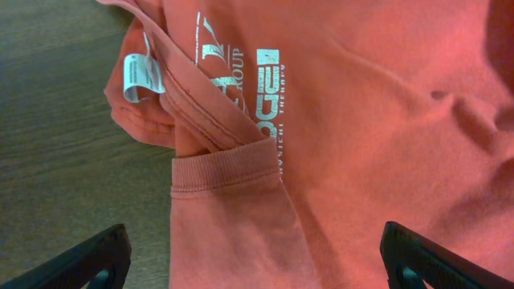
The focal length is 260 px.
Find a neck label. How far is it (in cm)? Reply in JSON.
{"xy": [144, 76], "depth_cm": 16.4}
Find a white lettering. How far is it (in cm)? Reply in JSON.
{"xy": [259, 88], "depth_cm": 17.7}
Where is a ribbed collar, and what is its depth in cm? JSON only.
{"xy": [225, 164], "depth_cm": 14.6}
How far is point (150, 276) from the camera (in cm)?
15.9
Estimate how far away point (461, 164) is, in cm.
15.6
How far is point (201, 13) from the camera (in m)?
0.176
